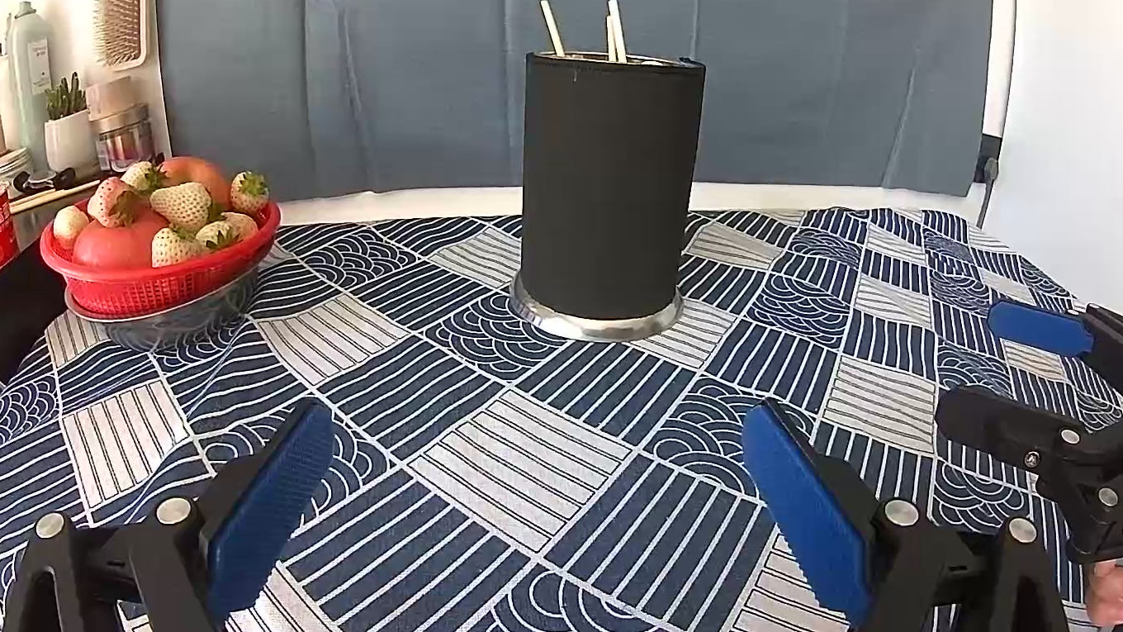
> To grasp the black cylindrical utensil holder, what opening width is needed? (in cm) No need to be exact. Digits only.
10
> distance from camera to the black cylindrical utensil holder? (in cm) No need to be exact. Digits only.
25
